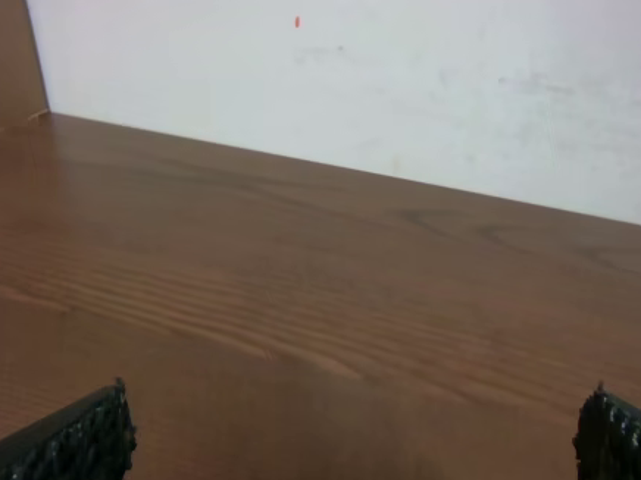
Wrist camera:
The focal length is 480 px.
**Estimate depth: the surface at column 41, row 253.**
approx. 41.6cm

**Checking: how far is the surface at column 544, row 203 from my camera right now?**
approx. 58.3cm

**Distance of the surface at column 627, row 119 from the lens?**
approx. 51.3cm

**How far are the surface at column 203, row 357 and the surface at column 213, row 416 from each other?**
approx. 4.9cm

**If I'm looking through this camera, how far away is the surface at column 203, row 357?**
approx. 32.7cm

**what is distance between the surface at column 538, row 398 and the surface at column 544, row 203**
approx. 33.9cm

